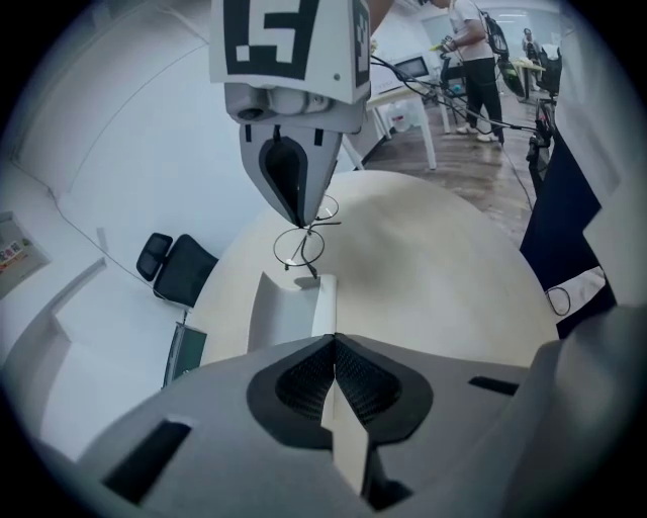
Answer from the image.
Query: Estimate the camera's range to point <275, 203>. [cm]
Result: Roughly 15.1 cm.
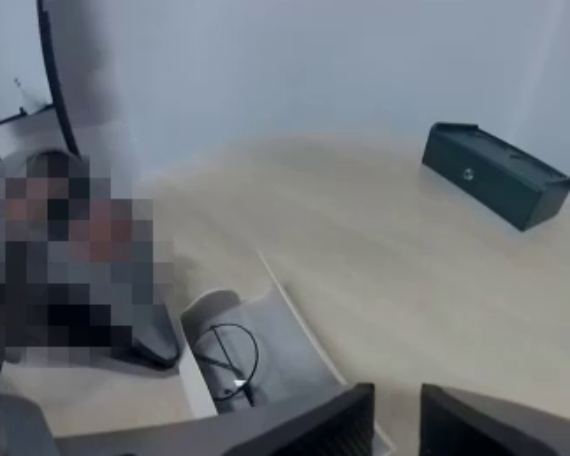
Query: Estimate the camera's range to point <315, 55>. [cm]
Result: Roughly 77.1 cm.
